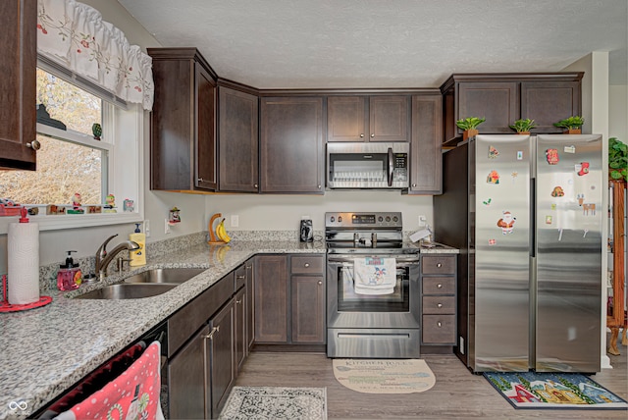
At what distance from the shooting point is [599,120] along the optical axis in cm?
265

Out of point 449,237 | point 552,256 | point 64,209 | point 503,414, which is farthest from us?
point 449,237

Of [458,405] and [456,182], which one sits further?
[456,182]

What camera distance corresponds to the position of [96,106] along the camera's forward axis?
1.97 metres

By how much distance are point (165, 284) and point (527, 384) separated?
258 centimetres

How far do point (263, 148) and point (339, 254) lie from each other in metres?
1.25

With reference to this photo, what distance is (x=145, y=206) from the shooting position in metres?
2.25

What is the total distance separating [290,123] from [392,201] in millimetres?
1307

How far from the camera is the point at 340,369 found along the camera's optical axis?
101 inches

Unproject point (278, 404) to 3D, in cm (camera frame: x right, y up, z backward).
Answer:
(-23, -127, -211)

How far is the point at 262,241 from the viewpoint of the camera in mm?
3396

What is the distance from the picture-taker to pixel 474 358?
2488mm

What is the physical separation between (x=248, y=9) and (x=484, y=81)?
207 centimetres

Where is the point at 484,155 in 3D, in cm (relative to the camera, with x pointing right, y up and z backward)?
(128, 41, -243)

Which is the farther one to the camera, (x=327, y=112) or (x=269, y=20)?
(x=327, y=112)

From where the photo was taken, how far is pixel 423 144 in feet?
10.1

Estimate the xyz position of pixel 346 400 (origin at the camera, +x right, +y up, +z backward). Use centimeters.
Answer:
(22, -127, -216)

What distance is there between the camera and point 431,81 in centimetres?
301

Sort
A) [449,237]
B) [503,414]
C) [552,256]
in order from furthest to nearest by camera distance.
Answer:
[449,237]
[552,256]
[503,414]

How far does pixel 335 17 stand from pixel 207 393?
7.45 ft

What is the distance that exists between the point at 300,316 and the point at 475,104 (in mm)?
2401

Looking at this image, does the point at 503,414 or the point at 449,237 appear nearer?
the point at 503,414

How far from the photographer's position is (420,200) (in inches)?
133
